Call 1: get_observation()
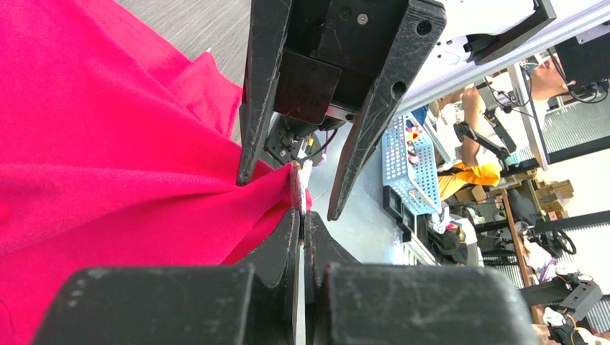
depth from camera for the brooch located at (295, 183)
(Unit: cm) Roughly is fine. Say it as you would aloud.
Fifteen centimetres.

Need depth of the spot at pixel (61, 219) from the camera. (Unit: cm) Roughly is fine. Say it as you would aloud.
Twenty-seven centimetres.

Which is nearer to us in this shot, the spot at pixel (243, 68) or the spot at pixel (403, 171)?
The spot at pixel (243, 68).

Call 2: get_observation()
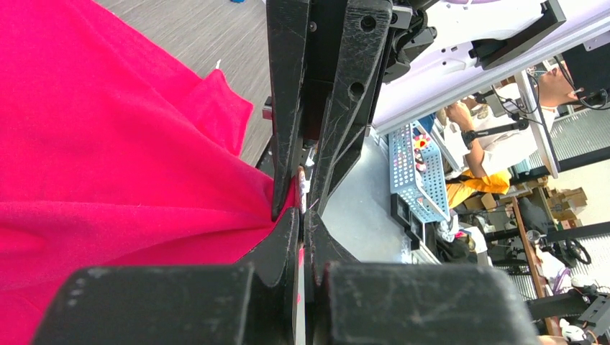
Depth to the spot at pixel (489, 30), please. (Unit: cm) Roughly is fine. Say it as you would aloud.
Thirty-six centimetres.

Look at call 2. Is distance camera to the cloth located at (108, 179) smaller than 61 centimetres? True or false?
True.

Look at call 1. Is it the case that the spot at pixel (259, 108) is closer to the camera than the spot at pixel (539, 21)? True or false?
True.

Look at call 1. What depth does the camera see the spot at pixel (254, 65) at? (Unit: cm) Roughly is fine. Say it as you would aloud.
Seventeen centimetres.

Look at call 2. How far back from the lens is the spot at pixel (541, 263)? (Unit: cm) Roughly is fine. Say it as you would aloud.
Two hundred forty-eight centimetres.

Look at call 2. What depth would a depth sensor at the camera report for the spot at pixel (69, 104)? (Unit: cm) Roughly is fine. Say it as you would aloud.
Thirty centimetres.

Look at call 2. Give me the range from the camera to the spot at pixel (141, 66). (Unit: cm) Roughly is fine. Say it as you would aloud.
Forty centimetres.

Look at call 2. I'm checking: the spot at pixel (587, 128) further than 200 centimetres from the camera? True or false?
True.

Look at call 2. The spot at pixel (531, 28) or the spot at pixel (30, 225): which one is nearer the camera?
The spot at pixel (30, 225).

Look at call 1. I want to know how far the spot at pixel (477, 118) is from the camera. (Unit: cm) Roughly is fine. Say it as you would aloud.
One hundred seventeen centimetres.

